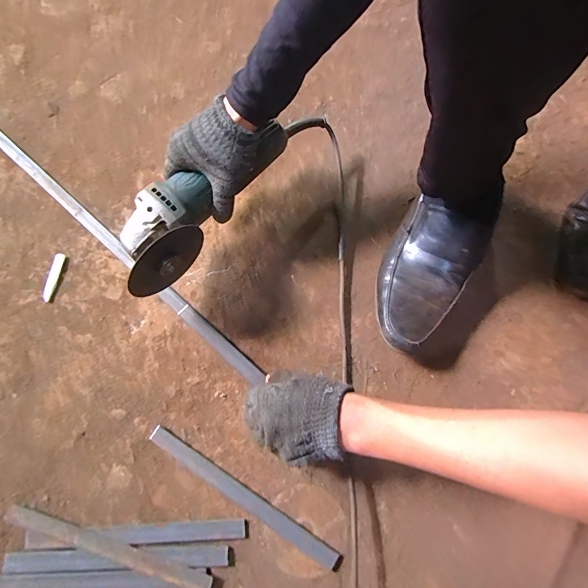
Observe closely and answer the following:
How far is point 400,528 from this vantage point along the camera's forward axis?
41.9cm

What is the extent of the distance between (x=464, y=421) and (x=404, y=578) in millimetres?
240

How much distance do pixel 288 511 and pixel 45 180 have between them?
22.38 inches

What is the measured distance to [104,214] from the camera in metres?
0.540

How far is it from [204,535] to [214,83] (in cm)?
64.4

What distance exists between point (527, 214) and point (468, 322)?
0.183 meters

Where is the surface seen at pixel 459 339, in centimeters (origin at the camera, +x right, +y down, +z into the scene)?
(21.1, 5.8, 47.3)

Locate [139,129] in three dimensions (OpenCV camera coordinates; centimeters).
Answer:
(-24.1, -25.7, 58.1)

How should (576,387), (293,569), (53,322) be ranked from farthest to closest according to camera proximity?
(53,322)
(576,387)
(293,569)

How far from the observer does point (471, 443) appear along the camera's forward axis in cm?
27.8

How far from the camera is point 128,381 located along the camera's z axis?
46.9 cm

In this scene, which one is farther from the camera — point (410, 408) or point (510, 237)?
point (510, 237)

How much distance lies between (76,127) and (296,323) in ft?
1.550

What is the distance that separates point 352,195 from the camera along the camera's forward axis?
1.765 ft

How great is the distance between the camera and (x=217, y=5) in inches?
26.01

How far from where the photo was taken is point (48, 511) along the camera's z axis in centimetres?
42.8

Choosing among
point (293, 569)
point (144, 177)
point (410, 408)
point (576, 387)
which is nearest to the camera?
point (410, 408)

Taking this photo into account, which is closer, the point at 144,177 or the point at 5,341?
the point at 5,341

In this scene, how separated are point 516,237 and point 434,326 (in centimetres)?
19.8

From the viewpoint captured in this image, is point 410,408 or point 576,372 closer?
point 410,408

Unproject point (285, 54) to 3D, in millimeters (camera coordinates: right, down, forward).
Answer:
(-8, -236, 366)

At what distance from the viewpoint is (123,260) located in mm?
515

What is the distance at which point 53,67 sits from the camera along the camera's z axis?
24.58 inches
